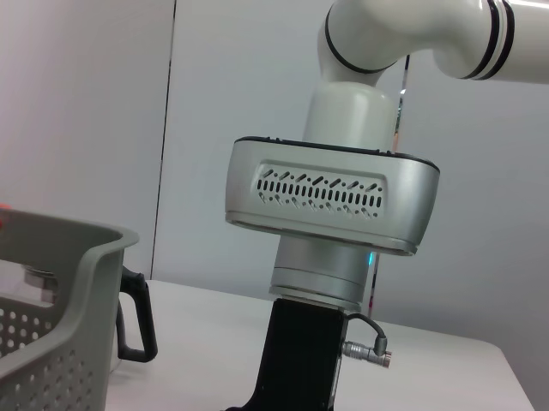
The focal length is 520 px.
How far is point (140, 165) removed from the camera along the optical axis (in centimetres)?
86.8

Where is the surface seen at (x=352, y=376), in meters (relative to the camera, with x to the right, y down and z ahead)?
(0.098, 0.197, 0.619)

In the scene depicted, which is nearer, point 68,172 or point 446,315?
point 68,172

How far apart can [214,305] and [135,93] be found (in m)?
0.353

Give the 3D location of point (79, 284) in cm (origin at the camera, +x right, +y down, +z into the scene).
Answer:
(-9.3, 3.7, 25.8)

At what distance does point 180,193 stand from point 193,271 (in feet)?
0.475

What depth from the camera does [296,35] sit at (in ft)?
2.860

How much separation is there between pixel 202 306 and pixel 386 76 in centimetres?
47.5

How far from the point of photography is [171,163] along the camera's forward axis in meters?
0.930

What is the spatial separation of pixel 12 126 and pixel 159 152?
1.189 ft

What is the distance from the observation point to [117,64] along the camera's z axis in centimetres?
75.6

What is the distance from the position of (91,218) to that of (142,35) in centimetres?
29.7

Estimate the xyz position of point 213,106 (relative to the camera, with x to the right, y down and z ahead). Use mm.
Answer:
(-96, -178, 906)

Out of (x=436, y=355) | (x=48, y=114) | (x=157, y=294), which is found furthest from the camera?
(x=157, y=294)

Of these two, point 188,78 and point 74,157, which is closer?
point 74,157

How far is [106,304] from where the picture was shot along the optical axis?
0.964ft

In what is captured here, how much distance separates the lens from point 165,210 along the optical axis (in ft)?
3.090

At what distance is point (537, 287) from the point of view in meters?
0.850

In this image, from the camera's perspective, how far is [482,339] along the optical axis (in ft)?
2.853

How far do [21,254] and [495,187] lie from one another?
0.723 meters

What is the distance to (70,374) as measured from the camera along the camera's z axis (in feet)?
0.884

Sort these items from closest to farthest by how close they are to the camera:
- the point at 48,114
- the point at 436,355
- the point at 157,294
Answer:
the point at 48,114, the point at 436,355, the point at 157,294

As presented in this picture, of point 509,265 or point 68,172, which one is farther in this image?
point 509,265
